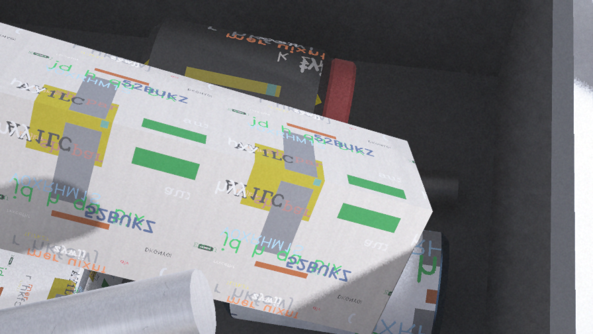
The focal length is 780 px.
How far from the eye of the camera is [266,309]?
358mm

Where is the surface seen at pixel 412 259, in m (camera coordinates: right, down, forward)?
(0.063, 0.050, 0.423)

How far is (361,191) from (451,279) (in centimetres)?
18.1

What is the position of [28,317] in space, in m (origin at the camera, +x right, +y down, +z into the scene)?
(-0.096, 0.054, 0.279)

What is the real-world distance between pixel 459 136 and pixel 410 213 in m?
0.22

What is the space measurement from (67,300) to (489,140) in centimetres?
34.1

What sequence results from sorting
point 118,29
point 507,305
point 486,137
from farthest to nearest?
point 118,29
point 486,137
point 507,305

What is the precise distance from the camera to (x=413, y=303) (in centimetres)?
41.8

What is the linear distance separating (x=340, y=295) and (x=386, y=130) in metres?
0.21

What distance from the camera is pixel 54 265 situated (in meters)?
0.43

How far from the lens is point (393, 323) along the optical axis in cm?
42.3

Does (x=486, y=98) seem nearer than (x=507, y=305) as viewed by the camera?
No

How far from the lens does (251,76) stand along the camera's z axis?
1.420ft

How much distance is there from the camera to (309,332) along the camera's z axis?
0.47 metres

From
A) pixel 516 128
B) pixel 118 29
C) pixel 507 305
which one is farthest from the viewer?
pixel 118 29

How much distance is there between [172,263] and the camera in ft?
1.13

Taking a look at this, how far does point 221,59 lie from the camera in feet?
1.43

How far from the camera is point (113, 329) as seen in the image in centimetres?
27.0

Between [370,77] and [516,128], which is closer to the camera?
[516,128]

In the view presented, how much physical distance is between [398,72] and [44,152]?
1.040 feet

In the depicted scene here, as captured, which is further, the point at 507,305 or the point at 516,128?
the point at 516,128

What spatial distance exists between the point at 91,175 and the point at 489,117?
31.8cm

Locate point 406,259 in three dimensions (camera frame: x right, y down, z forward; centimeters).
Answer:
(4.9, 4.1, 34.8)
